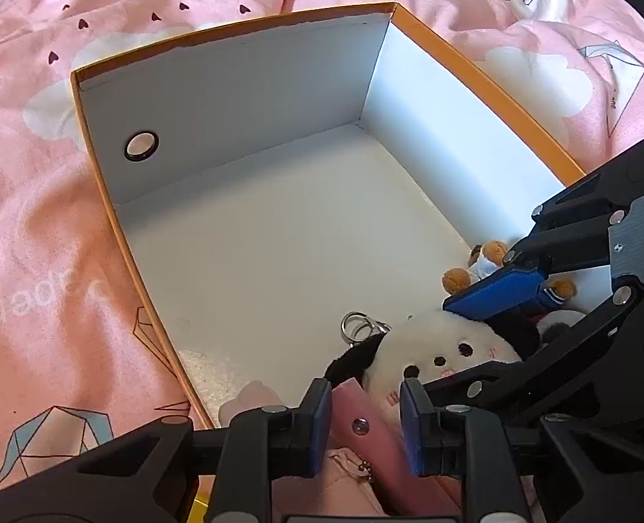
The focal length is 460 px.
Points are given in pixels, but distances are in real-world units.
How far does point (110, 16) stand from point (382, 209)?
31.7cm

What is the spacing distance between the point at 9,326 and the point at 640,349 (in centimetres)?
29.3

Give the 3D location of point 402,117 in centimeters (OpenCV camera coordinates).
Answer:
(5.8, -10.8, 32.5)

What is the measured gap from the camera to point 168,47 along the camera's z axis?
0.223 meters

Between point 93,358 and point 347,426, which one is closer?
point 347,426

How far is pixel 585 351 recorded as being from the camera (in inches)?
4.78

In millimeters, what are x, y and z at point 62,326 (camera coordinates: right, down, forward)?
(-147, 34, 227)

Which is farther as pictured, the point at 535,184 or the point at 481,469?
the point at 535,184

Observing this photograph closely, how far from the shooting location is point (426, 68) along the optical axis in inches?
11.08

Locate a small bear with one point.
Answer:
(483, 261)

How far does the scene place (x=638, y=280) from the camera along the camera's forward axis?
0.116 metres

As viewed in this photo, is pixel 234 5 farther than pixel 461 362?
Yes

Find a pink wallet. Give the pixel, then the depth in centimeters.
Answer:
[369, 445], 15.5 centimeters

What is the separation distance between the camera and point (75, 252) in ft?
0.830

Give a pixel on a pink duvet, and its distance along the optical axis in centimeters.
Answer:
(2,178), 26.2 centimeters

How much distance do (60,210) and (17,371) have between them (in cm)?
10.7

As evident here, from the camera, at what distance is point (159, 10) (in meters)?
0.397

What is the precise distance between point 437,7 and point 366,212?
0.223m

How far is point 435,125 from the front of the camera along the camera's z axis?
0.980 feet

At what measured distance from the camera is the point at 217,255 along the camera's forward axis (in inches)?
11.25
